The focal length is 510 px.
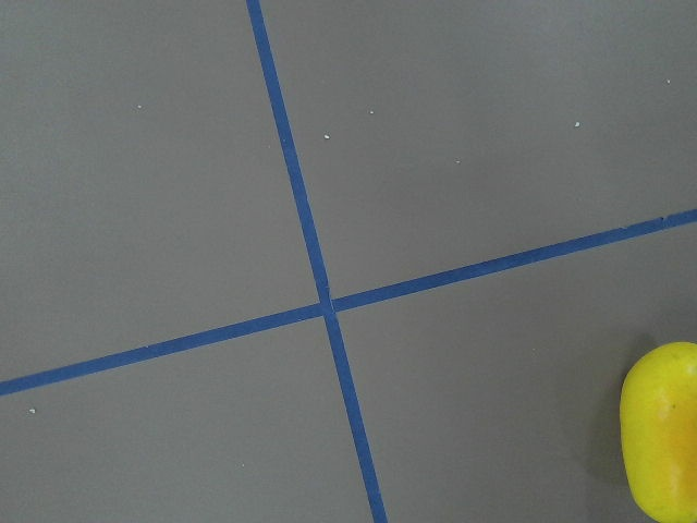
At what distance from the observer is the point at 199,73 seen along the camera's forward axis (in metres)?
0.39

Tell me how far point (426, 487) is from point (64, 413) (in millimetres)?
274

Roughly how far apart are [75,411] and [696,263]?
48.1cm

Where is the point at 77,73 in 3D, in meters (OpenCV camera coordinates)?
(-0.206, -0.145, 0.384)

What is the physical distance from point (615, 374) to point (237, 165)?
32.6 cm

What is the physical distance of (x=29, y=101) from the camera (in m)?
0.38

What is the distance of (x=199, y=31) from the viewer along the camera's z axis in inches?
15.20

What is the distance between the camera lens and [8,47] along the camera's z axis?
0.38 m

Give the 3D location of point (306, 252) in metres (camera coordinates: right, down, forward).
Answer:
(-0.032, -0.009, 0.381)

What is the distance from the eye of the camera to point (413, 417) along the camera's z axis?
1.240ft

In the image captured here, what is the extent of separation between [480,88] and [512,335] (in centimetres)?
18.9

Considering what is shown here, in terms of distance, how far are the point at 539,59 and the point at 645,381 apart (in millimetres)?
248

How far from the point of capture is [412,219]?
0.38m

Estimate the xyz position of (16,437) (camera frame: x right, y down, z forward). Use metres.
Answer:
(-0.246, 0.129, 0.374)

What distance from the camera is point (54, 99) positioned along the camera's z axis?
38.3 centimetres

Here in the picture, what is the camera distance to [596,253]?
15.11 inches

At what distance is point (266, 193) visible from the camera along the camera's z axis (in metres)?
0.38

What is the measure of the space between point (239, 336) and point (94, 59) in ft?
0.78
